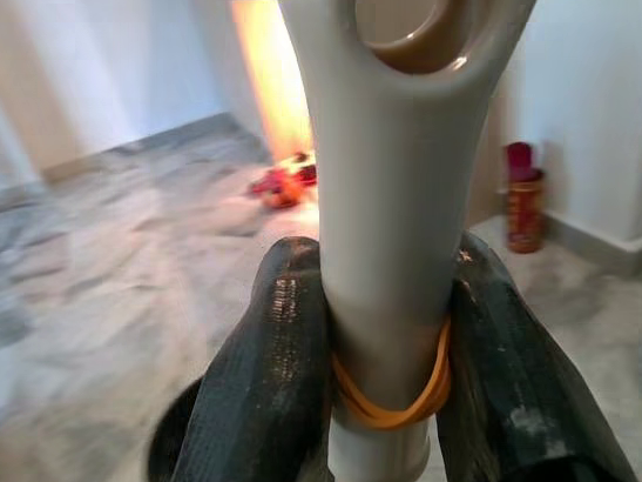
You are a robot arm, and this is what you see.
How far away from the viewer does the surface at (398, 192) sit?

I'd say 5.9 cm.

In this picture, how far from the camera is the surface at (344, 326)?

Approximately 7.0 cm.

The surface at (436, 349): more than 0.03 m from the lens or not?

Yes.

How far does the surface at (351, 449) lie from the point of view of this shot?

Roughly 8.5 cm.

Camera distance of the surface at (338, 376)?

About 7.1 cm from the camera.

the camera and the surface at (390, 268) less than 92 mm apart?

Yes.

